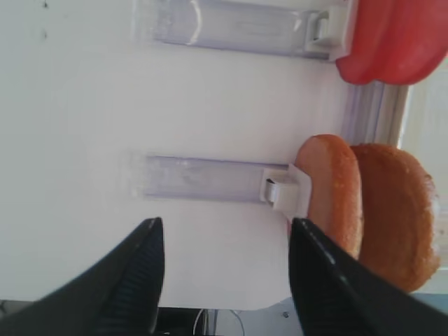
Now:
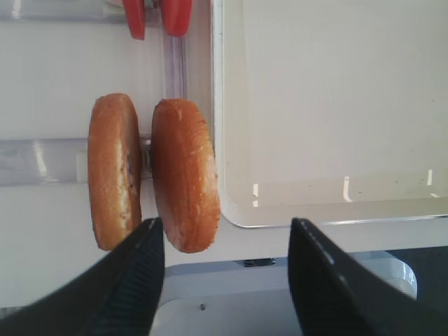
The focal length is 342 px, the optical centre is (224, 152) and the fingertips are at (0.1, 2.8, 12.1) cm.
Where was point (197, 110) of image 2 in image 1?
[418, 163]
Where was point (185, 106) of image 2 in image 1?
[407, 158]
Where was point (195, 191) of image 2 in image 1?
[424, 246]
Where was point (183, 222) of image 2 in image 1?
[395, 269]
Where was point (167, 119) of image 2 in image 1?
[382, 167]
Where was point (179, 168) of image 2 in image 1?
[403, 219]
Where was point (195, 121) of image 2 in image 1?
[421, 175]
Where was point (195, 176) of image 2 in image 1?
[425, 231]
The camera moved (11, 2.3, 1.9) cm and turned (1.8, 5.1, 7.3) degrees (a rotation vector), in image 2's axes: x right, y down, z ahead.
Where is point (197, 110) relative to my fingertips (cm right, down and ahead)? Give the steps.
In image 1: (418, 163)
Lens distortion: small
Corrected for the turn = (418, 163) rotated by (-1.8, -5.1, -7.3) degrees = (380, 151)
Disparity in x = 380 - 197 = 183 px
Pixels from centre = 380 - 224 = 156 px
Depth = (focal length * move right - pixels from centre * move ahead) / disparity = (342 * 11 - 156 * 1.9) / 183 = (3762 - 296.4) / 183 = 3465.6 / 183 = 18.9 cm
Right of the camera = (x - centre x) * depth / focal length = (197 - 224) * 18.9 / 342 = -1.5 cm
Down from the camera = (y - centre y) * depth / focal length = (110 - 152) * 18.9 / 342 = -2.3 cm
From the fingertips = (right, down, depth) - fingertips = (-1.5, -2.3, 18.9) - (0.1, 2.8, 12.1) = (-1.6, -5.1, 6.8) cm
Between the fingers? no
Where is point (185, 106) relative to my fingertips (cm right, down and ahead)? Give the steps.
In image 1: (407, 158)
Lens distortion: small
Corrected for the turn = (407, 158) rotated by (-1.8, -5.1, -7.3) degrees = (370, 148)
Disparity in x = 370 - 185 = 185 px
Pixels from centre = 370 - 224 = 146 px
Depth = (focal length * move right - pixels from centre * move ahead) / disparity = (342 * 11 - 146 * 1.9) / 185 = (3762 - 277.4) / 185 = 3484.6 / 185 = 18.8 cm
Right of the camera = (x - centre x) * depth / focal length = (185 - 224) * 18.8 / 342 = -2.1 cm
Down from the camera = (y - centre y) * depth / focal length = (106 - 152) * 18.8 / 342 = -2.5 cm
From the fingertips = (right, down, depth) - fingertips = (-2.1, -2.5, 18.8) - (0.1, 2.8, 12.1) = (-2.2, -5.3, 6.7) cm
Between the fingers? no
